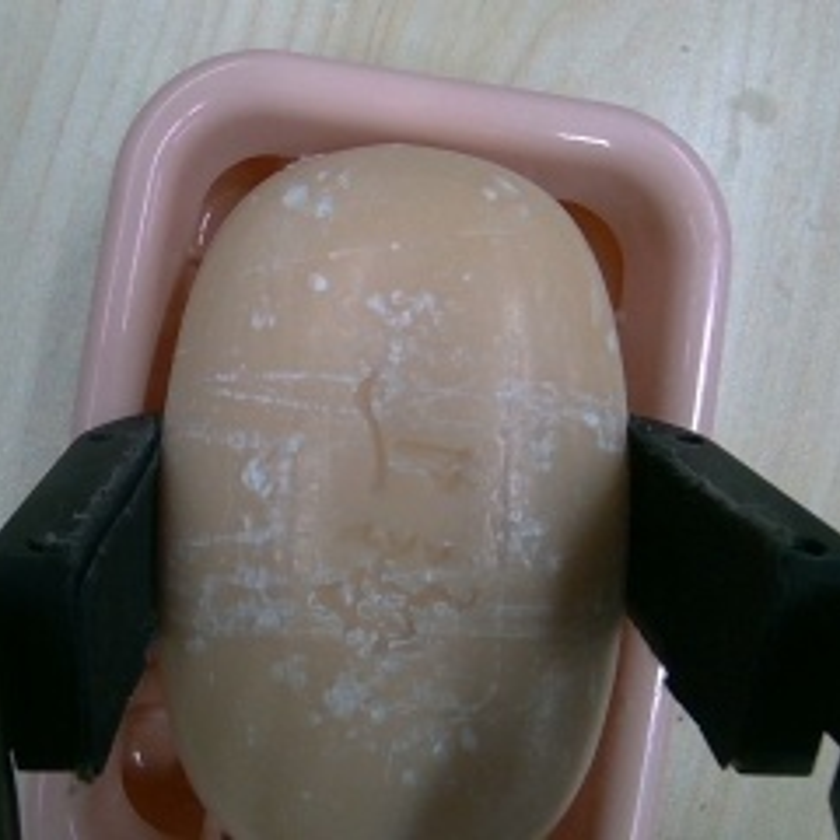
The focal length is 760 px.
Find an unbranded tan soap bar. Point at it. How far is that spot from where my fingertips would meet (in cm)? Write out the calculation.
Where the fingertips would meet: pixel (387, 463), depth ≈ 11.2 cm
Unbranded tan soap bar: pixel (393, 516), depth ≈ 7.6 cm
Forward = object depth - fingertip depth = 7.6 - 11.2 = -3.6 cm
Right of the fingertips ≈ -0.3 cm
Down from the fingertips ≈ 0.3 cm
Total distance = √(forward² + right² + down²) = √((-3.6)² + (-0.3)² + 0.3²) = 3.6 cm
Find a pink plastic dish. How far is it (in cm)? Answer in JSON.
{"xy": [260, 110], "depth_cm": 10.8}
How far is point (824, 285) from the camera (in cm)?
13.7
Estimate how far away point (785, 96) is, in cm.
13.7
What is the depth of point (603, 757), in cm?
10.4
